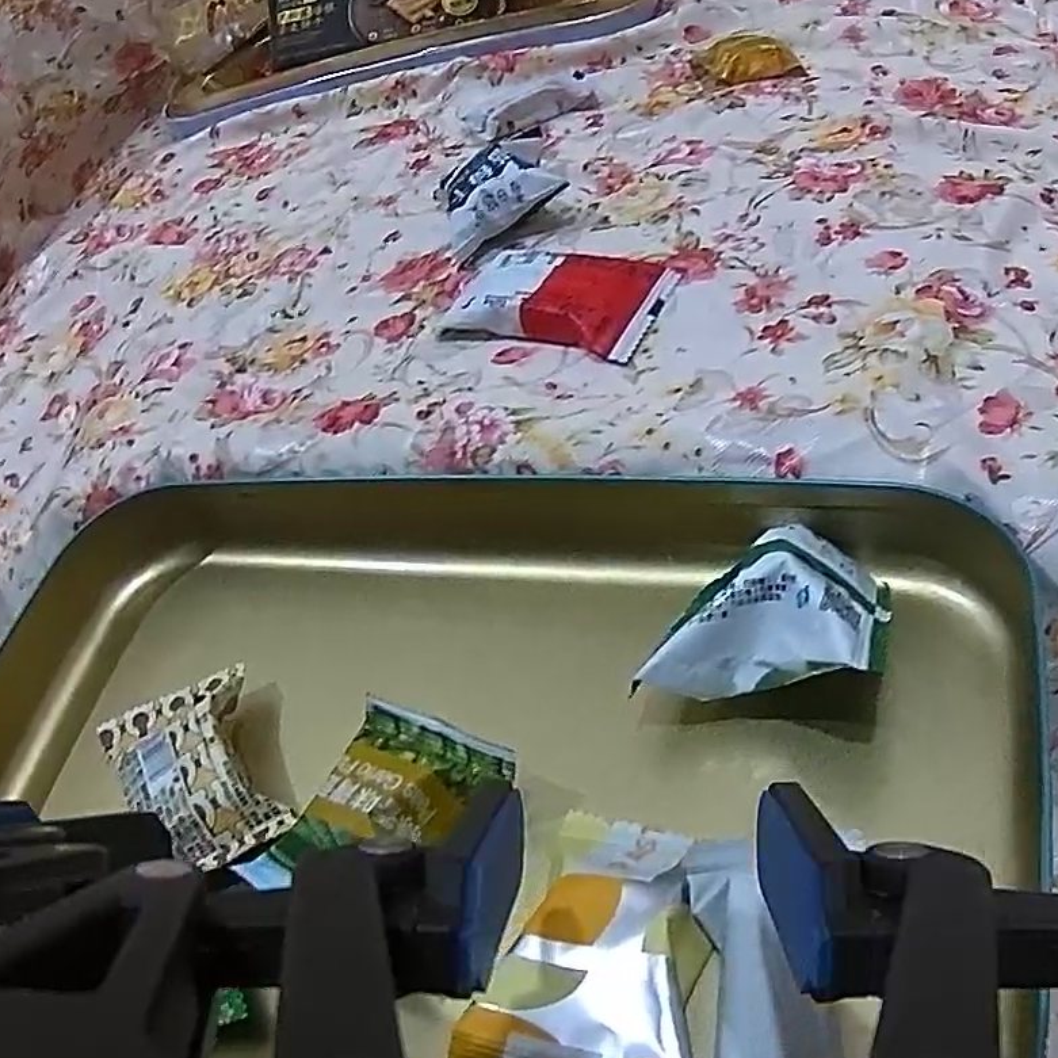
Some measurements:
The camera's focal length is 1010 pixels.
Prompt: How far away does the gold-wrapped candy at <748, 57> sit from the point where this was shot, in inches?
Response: 17.1 inches.

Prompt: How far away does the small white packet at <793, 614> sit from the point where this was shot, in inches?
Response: 9.6 inches.

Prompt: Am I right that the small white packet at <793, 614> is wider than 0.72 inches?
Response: Yes.

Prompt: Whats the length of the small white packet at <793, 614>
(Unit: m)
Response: 0.058 metres.

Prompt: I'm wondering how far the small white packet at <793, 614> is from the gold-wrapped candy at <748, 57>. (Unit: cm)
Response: 31.3 centimetres.

